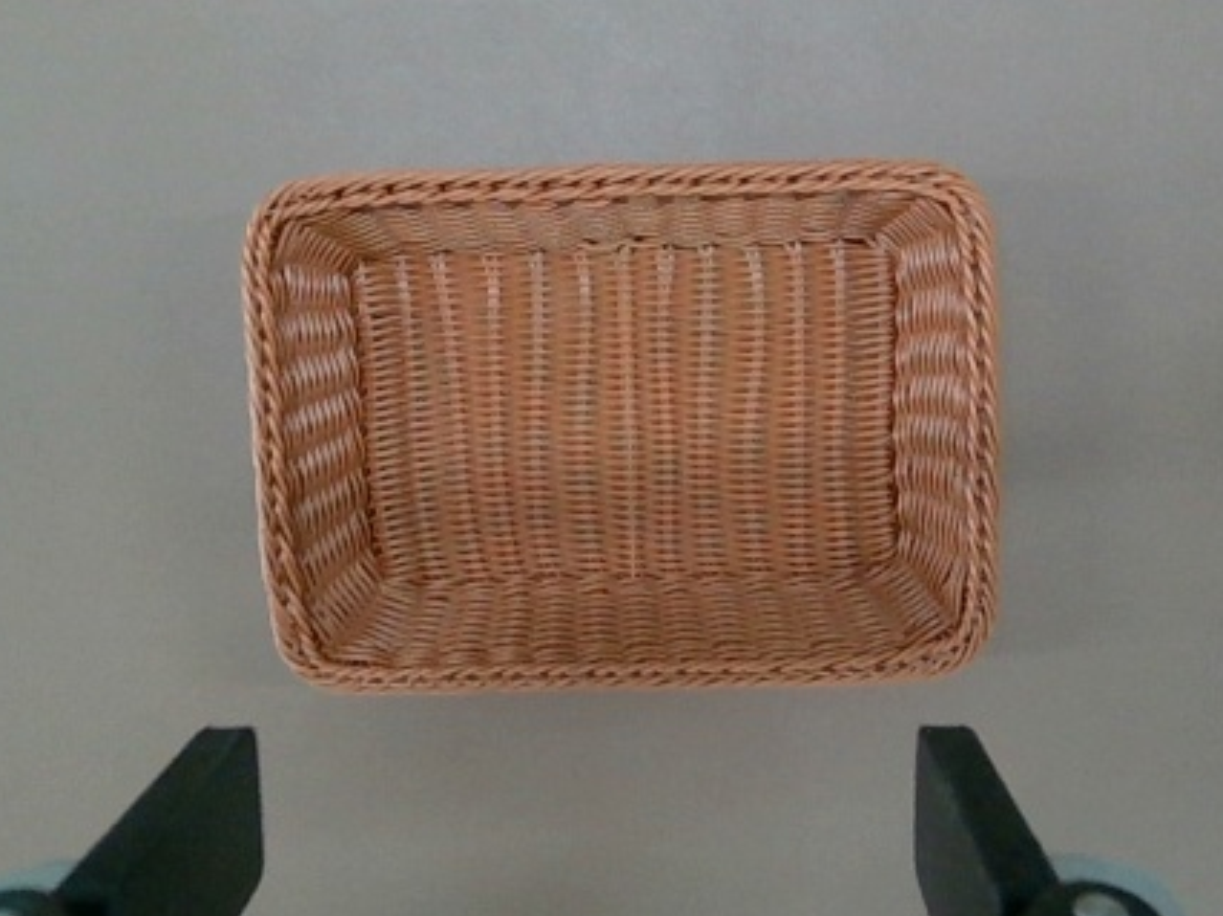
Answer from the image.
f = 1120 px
**Question:** Whats the length of the brown basket
[meters]
**Answer:** 0.343

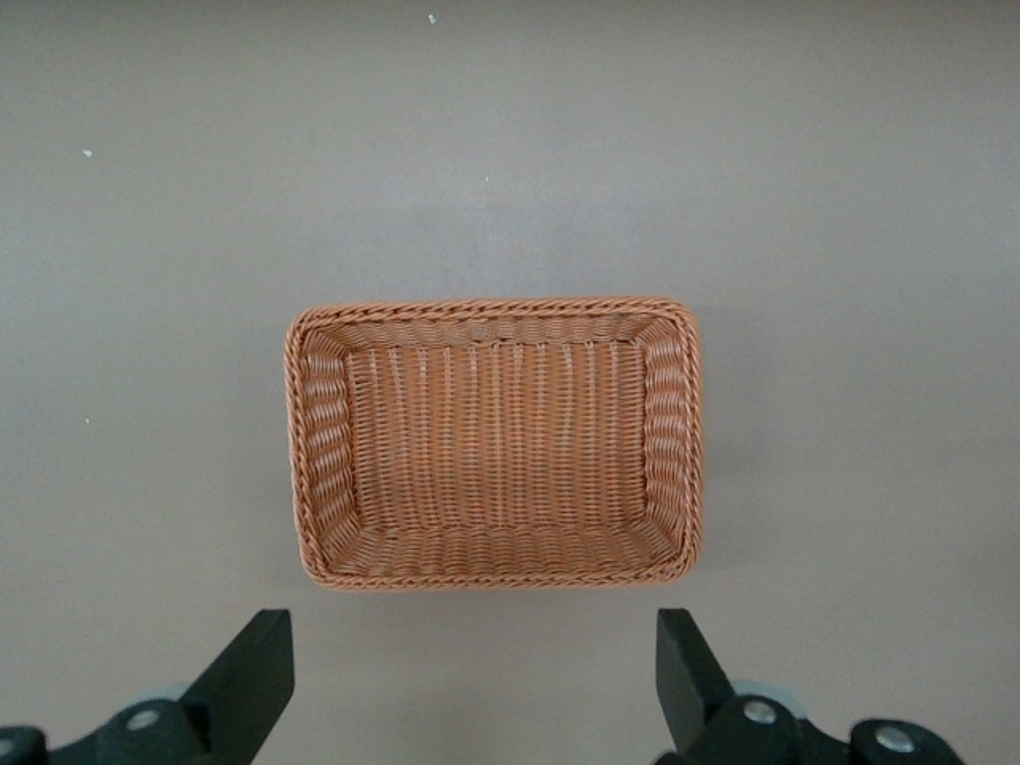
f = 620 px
**Question:** Whats the length of the empty brown wicker basket
[meters]
**Answer:** 0.343

